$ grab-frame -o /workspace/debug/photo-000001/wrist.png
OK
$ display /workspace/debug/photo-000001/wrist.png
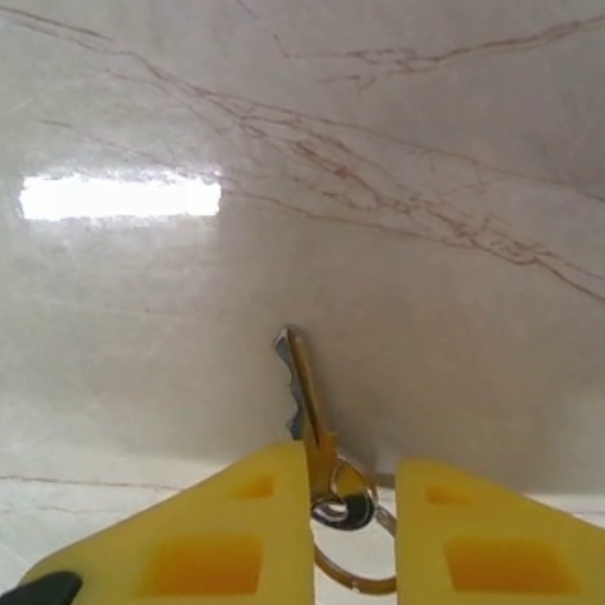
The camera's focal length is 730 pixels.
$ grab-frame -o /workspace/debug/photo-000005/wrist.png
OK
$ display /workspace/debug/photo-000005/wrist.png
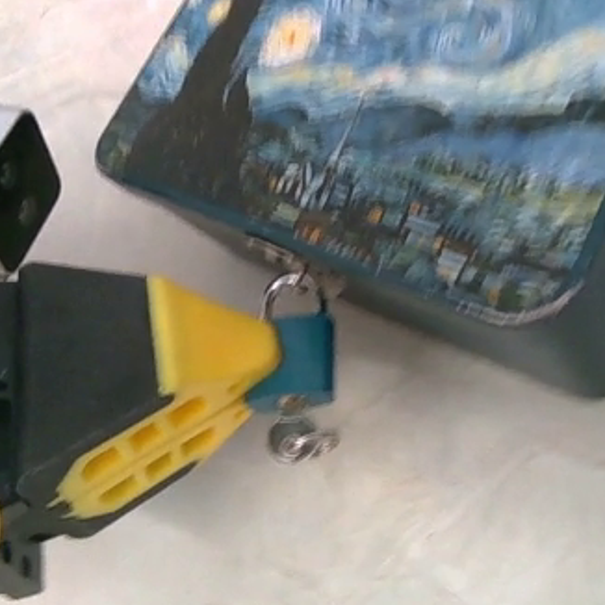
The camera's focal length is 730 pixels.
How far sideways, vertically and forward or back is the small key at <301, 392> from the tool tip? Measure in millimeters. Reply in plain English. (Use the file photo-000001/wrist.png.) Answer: 7 millimeters to the left, 13 millimeters up and 4 millimeters forward, gripper frame.
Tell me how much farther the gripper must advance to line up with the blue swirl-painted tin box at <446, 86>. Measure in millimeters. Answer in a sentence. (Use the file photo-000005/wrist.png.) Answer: It's 115 millimeters.
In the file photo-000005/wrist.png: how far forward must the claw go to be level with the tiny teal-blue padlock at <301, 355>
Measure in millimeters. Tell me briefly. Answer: 96 millimeters or so.
